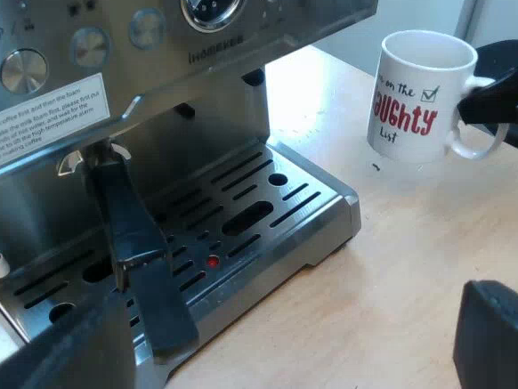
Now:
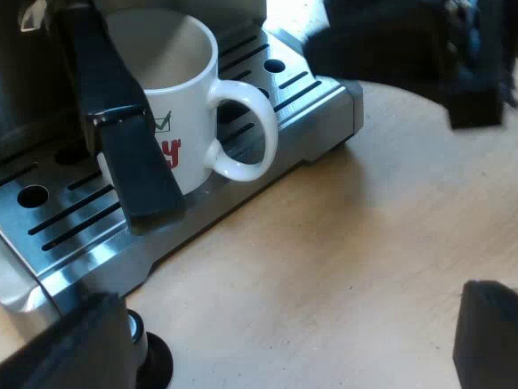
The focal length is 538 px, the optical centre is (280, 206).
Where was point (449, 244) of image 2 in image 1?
[448, 339]
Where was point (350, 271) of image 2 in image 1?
[354, 370]
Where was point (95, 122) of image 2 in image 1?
[125, 267]
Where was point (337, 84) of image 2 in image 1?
[335, 193]
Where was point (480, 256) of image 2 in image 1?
hidden
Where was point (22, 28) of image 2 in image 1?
[59, 173]
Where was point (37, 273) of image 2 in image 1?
hidden
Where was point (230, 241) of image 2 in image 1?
[241, 344]
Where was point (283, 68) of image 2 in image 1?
[286, 181]
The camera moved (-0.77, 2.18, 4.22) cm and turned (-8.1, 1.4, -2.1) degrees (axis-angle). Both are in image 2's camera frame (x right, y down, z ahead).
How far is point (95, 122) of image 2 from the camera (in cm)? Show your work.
In image 1: (125, 267)
Lens distortion: small
Without the rotation = (125, 267) rotated by (8.1, -1.4, 2.1) degrees = (111, 185)
Parallax in y = 185 - 122 = 63 px
Pixels from centre = 185 - 206 = -21 px
Depth = (focal length * move down - pixels from centre * move ahead) / parallax = (538 * 2.18 - (-21) * 4.22) / 63 = (1172.84 - (-88.62)) / 63 = 1261.46 / 63 = 20.0 cm
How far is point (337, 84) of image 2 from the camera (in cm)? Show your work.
In image 1: (335, 193)
Lens distortion: small
Without the rotation = (335, 193) rotated by (8.1, -1.4, 2.1) degrees = (324, 118)
Parallax in y = 118 - 84 = 34 px
Pixels from centre = 118 - 206 = -88 px
Depth = (focal length * move down - pixels from centre * move ahead) / parallax = (538 * 2.18 - (-88) * 4.22) / 34 = (1172.84 - (-371.36)) / 34 = 1544.2 / 34 = 45.4 cm
